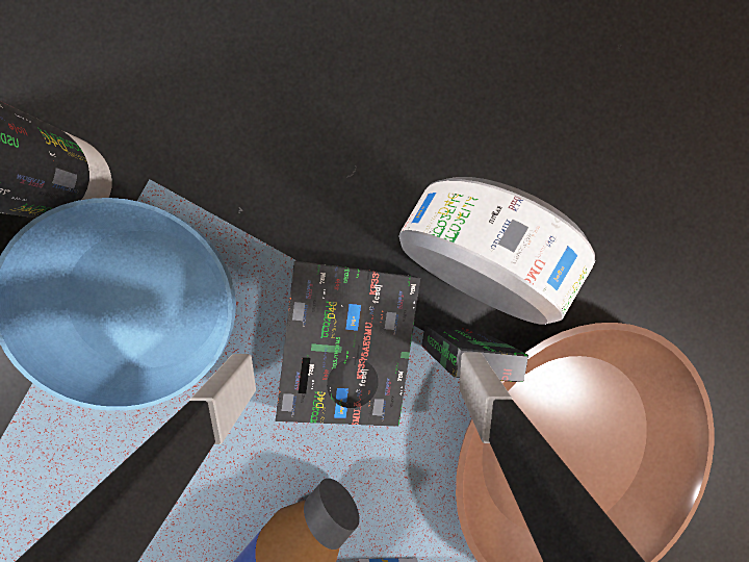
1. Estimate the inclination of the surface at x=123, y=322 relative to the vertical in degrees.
90
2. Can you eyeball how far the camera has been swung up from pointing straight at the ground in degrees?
10
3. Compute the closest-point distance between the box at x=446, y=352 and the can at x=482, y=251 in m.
0.016
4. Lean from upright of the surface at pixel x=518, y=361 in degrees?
89
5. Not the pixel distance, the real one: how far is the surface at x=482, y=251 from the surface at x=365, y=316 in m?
0.081
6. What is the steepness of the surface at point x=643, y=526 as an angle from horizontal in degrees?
40
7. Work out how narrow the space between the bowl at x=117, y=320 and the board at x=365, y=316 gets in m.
0.026
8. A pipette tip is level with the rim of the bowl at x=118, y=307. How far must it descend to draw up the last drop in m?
0.021
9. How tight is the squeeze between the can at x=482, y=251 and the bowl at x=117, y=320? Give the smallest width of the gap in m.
0.087
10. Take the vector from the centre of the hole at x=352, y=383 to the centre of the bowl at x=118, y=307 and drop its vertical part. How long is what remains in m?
0.120
